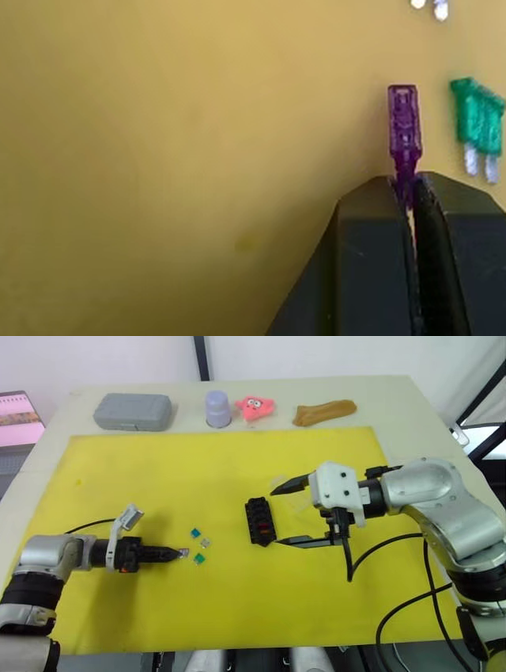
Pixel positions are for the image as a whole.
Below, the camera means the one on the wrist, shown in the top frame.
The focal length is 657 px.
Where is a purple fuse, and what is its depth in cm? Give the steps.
Location: (401, 125)
Opposite edges: (401, 84), (409, 209)
Size in pixels = √((409 - 401)² + (209 - 84)²) = 125 px
Physical size ≈ 2.0 cm
Distance from the camera = focal length · physical size / size in pixels = 657 · 2.0 / 125 = 10.5 cm
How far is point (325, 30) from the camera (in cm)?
9.9
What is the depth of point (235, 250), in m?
0.07
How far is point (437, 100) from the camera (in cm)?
12.6
